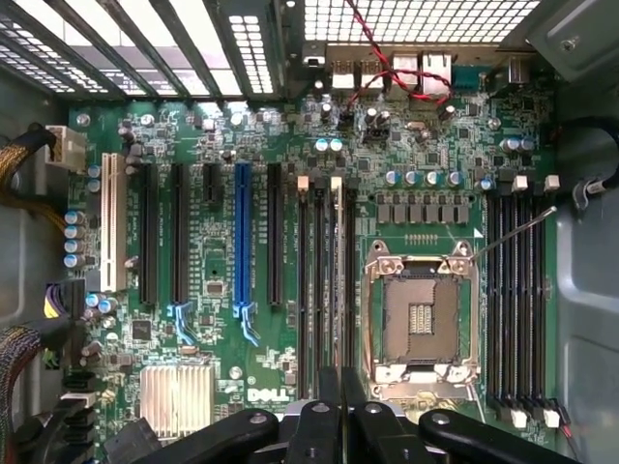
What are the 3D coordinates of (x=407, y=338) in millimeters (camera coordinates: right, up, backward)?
(65, -67, -248)

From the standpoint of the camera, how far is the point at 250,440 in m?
0.086

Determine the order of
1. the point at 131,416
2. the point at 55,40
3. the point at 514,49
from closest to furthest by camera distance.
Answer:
the point at 55,40 < the point at 514,49 < the point at 131,416

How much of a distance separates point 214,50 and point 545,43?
0.171 meters

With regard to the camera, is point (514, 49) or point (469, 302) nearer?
point (514, 49)

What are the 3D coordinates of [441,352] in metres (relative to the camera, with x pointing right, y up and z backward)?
(0.087, -0.076, -0.249)

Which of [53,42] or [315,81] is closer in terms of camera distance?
[53,42]

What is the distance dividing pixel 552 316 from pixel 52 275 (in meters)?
0.326

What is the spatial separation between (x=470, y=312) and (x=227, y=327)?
16.0cm

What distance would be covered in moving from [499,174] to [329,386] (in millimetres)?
194

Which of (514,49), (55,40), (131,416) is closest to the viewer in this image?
(55,40)

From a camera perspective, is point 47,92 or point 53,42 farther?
point 47,92

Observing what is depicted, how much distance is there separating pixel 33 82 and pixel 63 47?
0.179ft

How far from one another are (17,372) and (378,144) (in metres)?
0.231

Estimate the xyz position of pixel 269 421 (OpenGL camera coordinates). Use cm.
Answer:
(-1.0, -4.5, -9.2)

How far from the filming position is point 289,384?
0.249 m

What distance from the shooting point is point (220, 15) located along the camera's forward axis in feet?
0.508

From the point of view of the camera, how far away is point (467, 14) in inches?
7.36

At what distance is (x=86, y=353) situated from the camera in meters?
0.233

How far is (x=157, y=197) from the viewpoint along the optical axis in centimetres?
24.8

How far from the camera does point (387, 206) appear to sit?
246mm

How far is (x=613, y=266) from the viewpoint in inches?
8.31

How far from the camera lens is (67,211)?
9.72 inches
